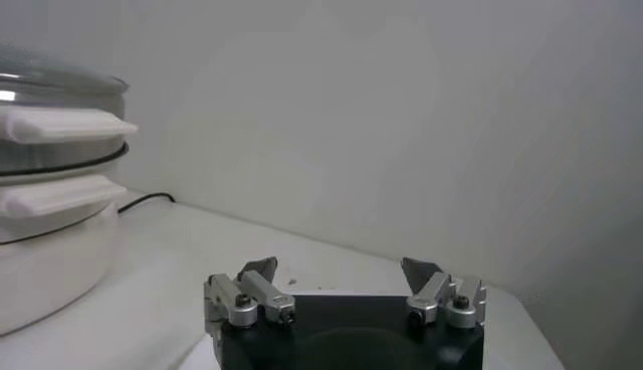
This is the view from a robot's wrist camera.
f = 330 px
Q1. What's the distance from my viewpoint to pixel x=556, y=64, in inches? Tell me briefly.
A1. Pixel x=556, y=64 sits 17.5 inches from the camera.

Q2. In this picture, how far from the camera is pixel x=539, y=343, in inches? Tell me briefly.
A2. The depth of pixel x=539, y=343 is 16.3 inches.

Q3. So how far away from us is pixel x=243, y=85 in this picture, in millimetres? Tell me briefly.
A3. Pixel x=243, y=85 appears at a camera distance of 565 millimetres.

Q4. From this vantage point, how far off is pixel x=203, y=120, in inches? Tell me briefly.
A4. The z-distance from the camera to pixel x=203, y=120 is 23.4 inches.

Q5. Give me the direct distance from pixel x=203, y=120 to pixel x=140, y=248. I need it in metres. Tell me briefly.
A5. Straight-line distance, pixel x=203, y=120 to pixel x=140, y=248: 0.251 metres.

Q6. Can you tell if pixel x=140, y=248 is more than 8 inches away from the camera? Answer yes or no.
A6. Yes

